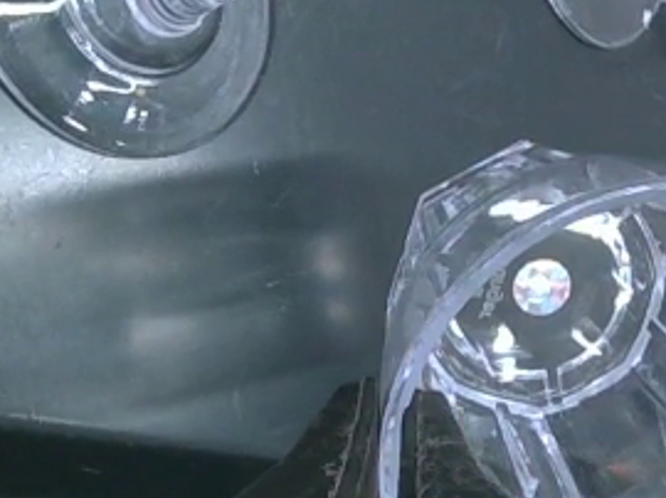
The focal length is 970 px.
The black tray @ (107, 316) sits 194 mm from the camera.
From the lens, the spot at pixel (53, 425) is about 186 mm away.
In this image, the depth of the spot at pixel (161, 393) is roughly 202 mm.
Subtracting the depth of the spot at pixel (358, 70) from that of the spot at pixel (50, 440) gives -51 mm.
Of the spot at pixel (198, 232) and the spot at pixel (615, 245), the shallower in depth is the spot at pixel (615, 245).
